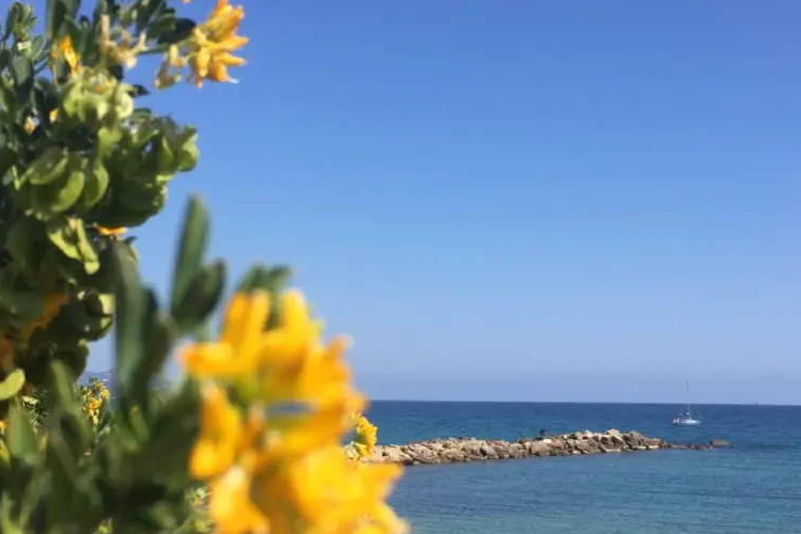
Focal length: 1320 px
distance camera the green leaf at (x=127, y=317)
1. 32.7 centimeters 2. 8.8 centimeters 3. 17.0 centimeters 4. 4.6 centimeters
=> 1. 32.7 centimeters
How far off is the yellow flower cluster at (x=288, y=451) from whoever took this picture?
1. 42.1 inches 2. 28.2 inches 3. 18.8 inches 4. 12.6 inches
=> 4. 12.6 inches
